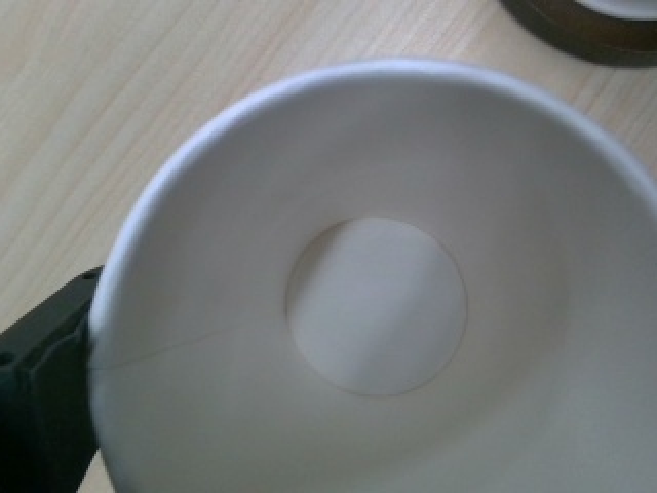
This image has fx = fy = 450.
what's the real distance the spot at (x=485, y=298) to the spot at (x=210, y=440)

6.6cm

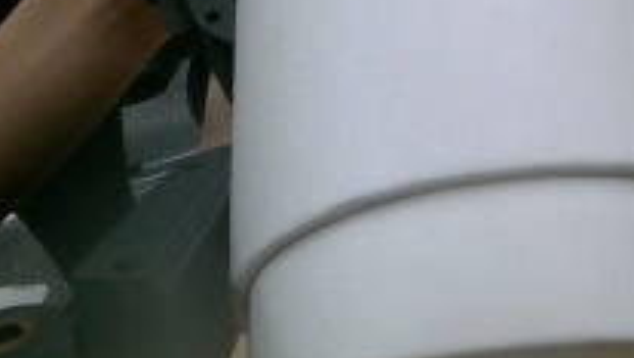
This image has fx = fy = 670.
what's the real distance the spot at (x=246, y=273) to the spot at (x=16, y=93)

27.3cm

